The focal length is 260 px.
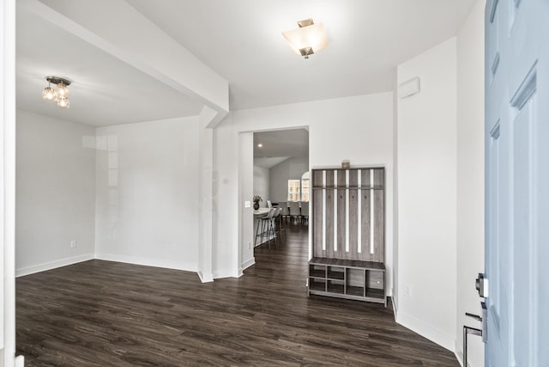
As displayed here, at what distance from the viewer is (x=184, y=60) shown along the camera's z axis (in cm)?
257

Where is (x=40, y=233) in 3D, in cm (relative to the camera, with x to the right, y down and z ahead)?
(-408, 87, 457)

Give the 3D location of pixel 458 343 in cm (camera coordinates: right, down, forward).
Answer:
(159, 138, 226)

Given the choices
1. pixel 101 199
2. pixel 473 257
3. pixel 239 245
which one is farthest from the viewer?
pixel 101 199

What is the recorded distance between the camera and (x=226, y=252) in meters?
4.42

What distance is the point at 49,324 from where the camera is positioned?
9.21 ft

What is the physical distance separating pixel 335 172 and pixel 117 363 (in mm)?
3170

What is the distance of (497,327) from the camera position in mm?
771

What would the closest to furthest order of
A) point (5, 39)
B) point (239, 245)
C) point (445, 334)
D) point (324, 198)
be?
point (5, 39), point (445, 334), point (324, 198), point (239, 245)

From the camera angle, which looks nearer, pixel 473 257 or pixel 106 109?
pixel 473 257

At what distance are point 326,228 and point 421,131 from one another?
180cm

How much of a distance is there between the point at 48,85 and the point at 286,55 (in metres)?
3.04

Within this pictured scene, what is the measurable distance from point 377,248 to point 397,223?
76 centimetres

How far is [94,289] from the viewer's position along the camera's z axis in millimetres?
3807

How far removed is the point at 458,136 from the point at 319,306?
2397 millimetres

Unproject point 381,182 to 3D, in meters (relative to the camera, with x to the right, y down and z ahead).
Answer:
(1.43, -0.01, 3.51)

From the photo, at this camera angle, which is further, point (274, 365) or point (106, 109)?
point (106, 109)

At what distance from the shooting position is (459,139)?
7.51 ft

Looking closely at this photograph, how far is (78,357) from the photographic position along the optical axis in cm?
226

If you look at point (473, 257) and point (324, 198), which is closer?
point (473, 257)

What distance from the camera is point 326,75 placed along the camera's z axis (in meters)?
3.11

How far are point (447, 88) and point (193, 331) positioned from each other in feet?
11.2

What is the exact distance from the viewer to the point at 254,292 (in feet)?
12.1
